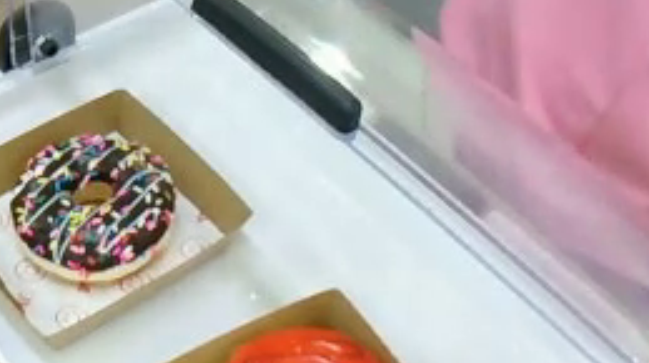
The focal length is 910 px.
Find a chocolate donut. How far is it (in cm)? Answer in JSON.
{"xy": [93, 199], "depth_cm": 50.4}
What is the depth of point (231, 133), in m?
0.580
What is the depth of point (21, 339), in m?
0.473
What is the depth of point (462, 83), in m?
0.373
